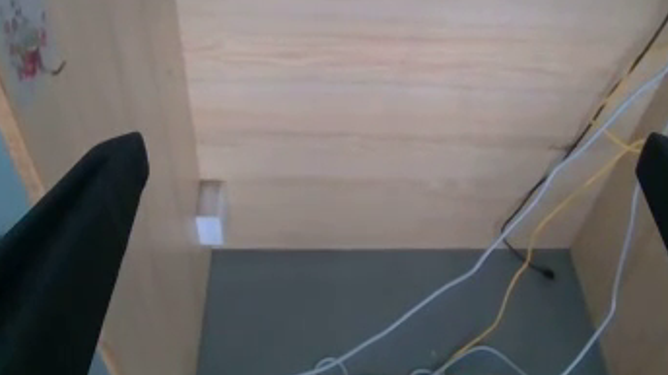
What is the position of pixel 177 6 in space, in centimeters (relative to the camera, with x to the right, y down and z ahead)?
(-21.6, -25.1, 91.5)

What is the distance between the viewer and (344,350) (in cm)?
123.4

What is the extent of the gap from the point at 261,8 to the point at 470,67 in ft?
1.11

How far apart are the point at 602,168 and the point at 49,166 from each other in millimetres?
1045

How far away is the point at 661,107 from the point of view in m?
1.05

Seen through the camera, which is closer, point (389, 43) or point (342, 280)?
point (389, 43)

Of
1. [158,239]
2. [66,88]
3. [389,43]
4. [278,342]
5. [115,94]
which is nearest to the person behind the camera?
[66,88]

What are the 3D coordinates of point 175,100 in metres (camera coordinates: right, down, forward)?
(-0.217, -0.120, 0.908)

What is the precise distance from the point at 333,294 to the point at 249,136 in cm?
38.1

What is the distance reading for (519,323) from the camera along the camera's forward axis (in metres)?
1.28

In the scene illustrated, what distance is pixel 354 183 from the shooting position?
1.22 metres

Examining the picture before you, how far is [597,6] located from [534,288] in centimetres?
60.7

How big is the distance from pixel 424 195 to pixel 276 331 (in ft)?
1.25

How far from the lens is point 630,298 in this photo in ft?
3.81

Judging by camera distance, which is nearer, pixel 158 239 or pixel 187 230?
pixel 158 239

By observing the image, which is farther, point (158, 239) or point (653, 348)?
point (653, 348)

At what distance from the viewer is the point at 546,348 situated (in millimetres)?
1250

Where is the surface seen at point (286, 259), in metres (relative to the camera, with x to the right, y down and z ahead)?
(-0.095, 0.148, 1.347)

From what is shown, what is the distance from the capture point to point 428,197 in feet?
4.12

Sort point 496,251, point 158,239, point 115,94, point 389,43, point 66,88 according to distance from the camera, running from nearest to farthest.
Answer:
point 66,88 → point 115,94 → point 158,239 → point 389,43 → point 496,251

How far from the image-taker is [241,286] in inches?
51.25

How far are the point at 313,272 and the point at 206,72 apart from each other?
0.50 meters

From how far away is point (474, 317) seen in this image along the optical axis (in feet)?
4.21
